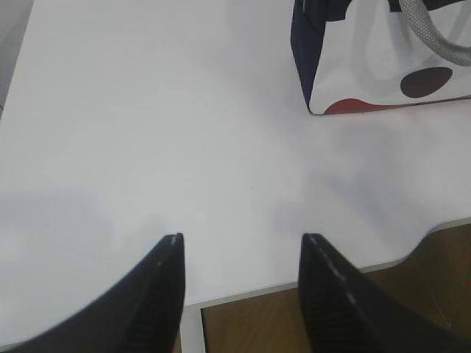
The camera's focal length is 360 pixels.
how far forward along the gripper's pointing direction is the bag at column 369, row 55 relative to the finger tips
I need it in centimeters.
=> about 26.0 cm
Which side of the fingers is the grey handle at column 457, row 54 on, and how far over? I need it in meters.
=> 0.177 m right
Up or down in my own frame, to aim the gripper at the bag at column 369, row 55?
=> up
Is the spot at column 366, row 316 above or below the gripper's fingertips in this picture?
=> below
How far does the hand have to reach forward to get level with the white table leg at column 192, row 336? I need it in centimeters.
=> about 14.2 cm
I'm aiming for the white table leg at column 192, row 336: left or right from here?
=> left
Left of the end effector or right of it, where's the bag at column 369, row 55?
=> right
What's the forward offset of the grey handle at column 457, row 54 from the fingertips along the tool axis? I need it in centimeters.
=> about 21.4 cm
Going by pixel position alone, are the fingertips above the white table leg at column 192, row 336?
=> yes
